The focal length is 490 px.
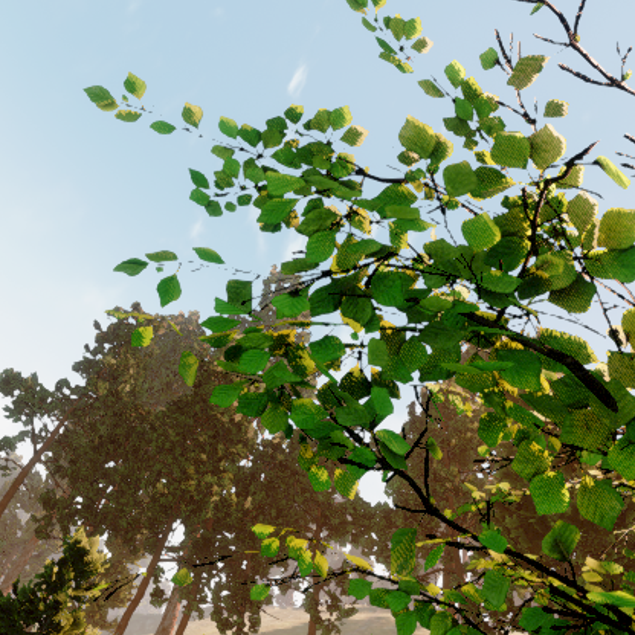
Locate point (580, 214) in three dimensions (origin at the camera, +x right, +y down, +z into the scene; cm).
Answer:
(168, -66, 349)

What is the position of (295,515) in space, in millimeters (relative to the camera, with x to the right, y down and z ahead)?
(-1925, 15325, 37446)

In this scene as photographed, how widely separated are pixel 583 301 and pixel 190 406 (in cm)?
3785

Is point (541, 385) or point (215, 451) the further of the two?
point (215, 451)

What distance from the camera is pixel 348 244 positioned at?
9.36 feet

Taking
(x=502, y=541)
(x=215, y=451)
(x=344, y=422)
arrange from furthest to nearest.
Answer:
1. (x=215, y=451)
2. (x=502, y=541)
3. (x=344, y=422)

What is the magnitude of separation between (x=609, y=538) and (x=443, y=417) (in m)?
15.2

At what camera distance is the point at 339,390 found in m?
3.21

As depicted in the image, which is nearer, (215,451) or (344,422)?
(344,422)

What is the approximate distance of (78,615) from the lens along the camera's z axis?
14.9 metres

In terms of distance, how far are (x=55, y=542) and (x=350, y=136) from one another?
86548mm

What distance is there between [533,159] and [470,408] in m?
5.06

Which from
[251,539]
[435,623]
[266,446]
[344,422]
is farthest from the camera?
[266,446]

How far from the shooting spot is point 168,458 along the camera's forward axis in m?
35.9

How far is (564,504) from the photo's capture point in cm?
373

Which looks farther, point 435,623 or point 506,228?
point 435,623

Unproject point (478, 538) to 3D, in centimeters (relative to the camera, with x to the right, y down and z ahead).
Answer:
(116, 165, 381)

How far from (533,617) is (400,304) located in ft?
8.77

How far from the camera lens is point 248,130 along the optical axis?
353 centimetres

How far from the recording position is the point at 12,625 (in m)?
12.9

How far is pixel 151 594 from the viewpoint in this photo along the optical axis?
112ft

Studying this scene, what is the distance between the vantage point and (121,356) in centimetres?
4631

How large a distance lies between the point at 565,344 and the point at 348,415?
1517 mm
